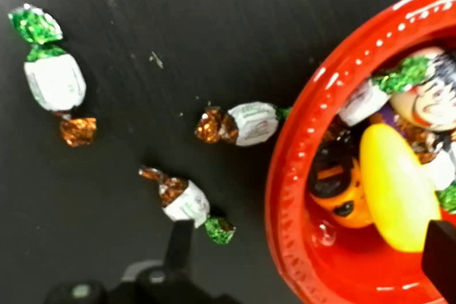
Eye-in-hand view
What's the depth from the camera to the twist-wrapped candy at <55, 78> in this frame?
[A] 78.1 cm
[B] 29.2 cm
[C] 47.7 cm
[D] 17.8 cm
D
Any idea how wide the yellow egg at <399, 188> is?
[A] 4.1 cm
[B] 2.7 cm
B
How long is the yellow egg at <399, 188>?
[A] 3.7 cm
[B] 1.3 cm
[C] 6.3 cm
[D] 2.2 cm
C
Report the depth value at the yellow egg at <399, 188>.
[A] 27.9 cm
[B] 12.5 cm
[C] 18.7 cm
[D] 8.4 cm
C
